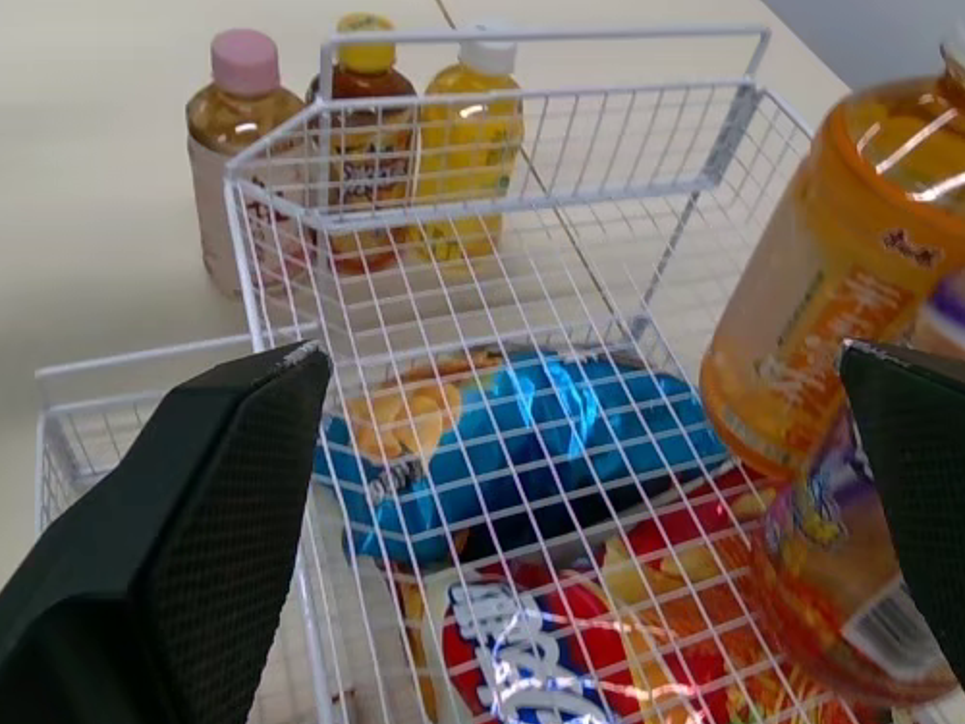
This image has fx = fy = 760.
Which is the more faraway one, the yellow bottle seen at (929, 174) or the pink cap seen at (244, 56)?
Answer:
The pink cap.
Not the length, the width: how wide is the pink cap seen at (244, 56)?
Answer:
0.030m.
